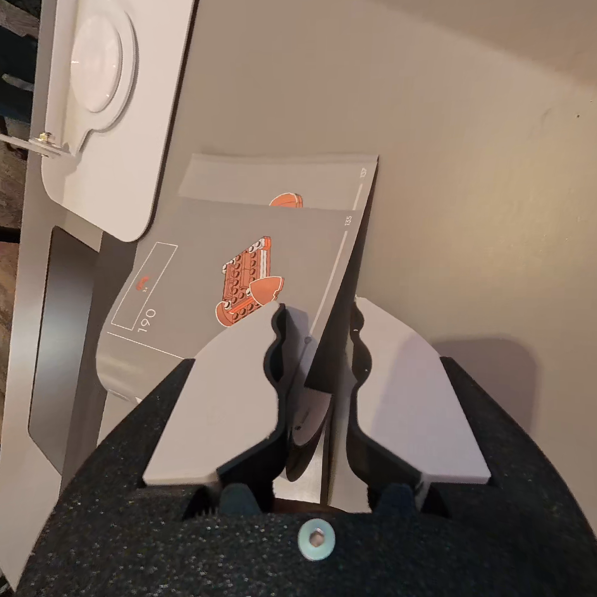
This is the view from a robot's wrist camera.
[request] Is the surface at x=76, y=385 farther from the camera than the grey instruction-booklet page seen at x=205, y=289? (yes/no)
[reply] yes
